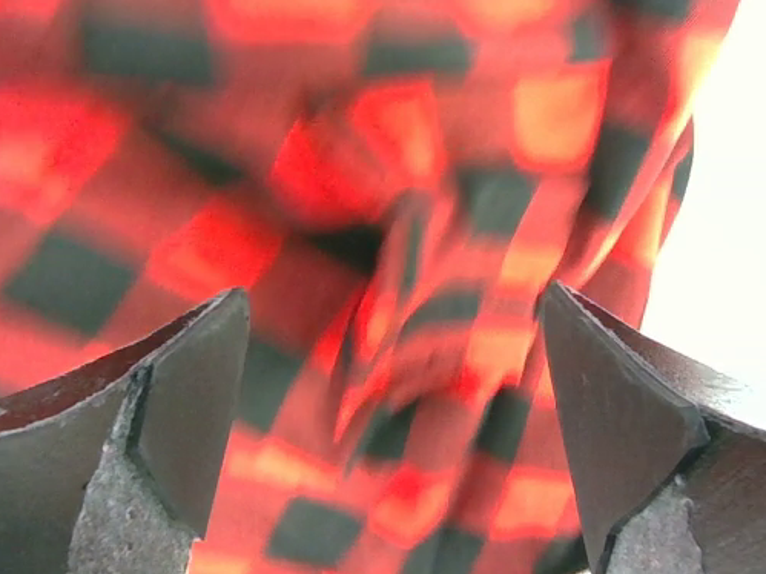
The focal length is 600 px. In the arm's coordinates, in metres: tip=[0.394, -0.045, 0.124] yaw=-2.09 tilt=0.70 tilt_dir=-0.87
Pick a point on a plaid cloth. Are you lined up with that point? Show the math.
Plaid cloth: at (301, 79)
Spot straight below the gripper: (334, 228)
Gap right in the image ~ -0.013 m
Gap up in the image ~ 0.055 m
Image right, in the arm's axes = (cos(yaw), sin(yaw)) = (cos(-2.09), sin(-2.09)) = (-0.496, -0.868)
Image up, in the arm's axes = (-sin(yaw), cos(yaw)) = (0.868, -0.496)
Move = gap right * image right + gap up * image up = -0.013 * (-0.496, -0.868) + 0.055 * (0.868, -0.496) = (0.054, -0.016) m
New position = tip + move = (0.394, -0.045) + (0.054, -0.016) = (0.448, -0.061) m
Distance to move = sqrt(0.054**2 + (-0.016)**2) = 0.056 m
Lined up (within 0.02 m)? 0.056 >= 0.02, so no
